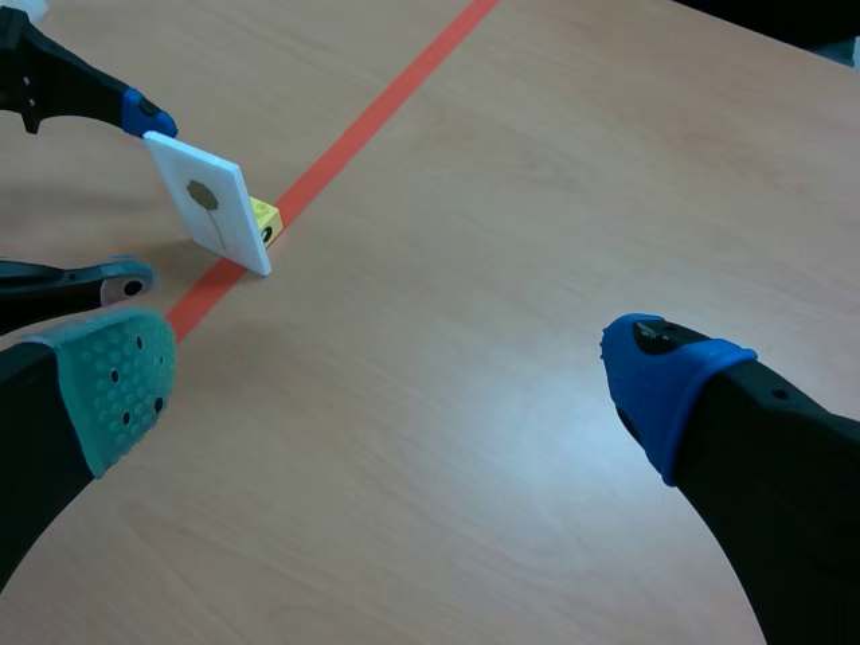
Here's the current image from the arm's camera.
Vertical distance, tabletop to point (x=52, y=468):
20.2 cm
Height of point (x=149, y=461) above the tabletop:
0.0 cm
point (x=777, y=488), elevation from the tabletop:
21.8 cm
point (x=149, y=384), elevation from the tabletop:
18.9 cm
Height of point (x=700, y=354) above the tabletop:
21.2 cm
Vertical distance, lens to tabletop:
28.7 cm
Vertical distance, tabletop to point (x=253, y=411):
0.0 cm
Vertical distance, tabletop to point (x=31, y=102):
8.2 cm
